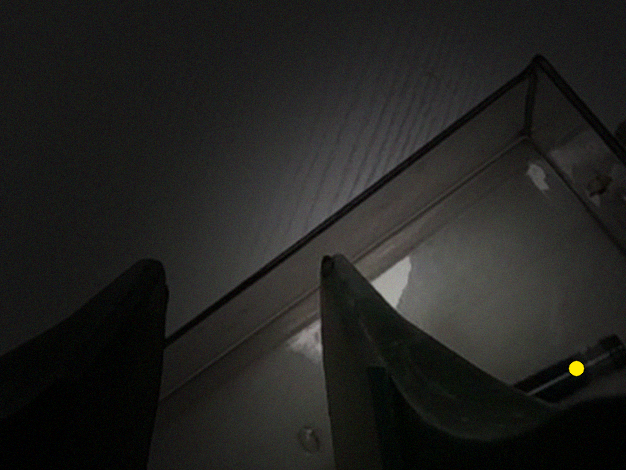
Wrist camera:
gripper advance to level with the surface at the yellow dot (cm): 0.9
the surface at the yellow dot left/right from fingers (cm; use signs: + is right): +9.3
